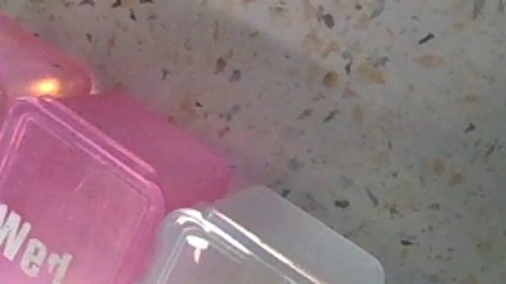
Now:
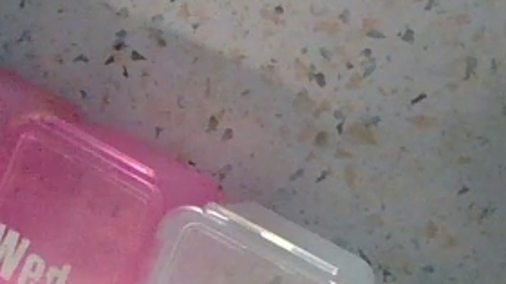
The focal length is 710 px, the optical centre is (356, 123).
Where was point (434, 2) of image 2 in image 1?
out of view
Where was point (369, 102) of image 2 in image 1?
[377, 42]
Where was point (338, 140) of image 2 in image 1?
[346, 79]
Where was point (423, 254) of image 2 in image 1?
[430, 191]
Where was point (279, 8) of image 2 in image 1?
out of view
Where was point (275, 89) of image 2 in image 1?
[283, 30]
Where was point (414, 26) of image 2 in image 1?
out of view
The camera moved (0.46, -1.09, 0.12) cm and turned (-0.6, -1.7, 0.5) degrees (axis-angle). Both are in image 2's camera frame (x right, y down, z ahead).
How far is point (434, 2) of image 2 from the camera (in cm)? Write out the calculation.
Same point in image 1: out of view, so can't triangulate
Depth ≈ 11.2 cm
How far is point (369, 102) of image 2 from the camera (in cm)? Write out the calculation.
Same point in image 1: (377, 42)
Lens distortion: small
Corrected for the turn = (377, 42) rotated by (0.6, 1.7, -0.5) degrees = (397, 34)
Parallax in y = 34 - 102 = -68 px
Pixels from centre = 34 - 123 = -89 px
Depth = (focal length × move down - pixels from centre × move ahead) / parallax = (710 × (-1.09) - (-89) × 0.12) / (-68) = (-773.9 - (-10.68)) / (-68) = -763.22 / (-68) = 11.2 cm
